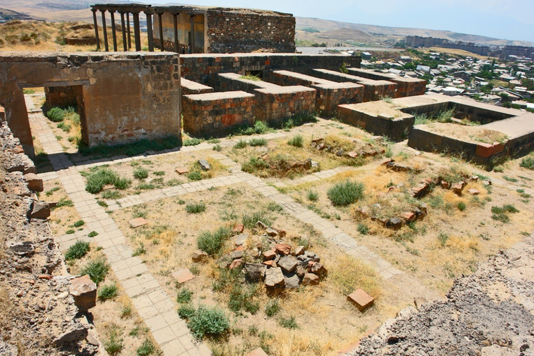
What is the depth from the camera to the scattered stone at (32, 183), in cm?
466.8
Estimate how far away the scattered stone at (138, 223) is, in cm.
657.4
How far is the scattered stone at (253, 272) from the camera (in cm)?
523.0
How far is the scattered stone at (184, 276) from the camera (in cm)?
531.6
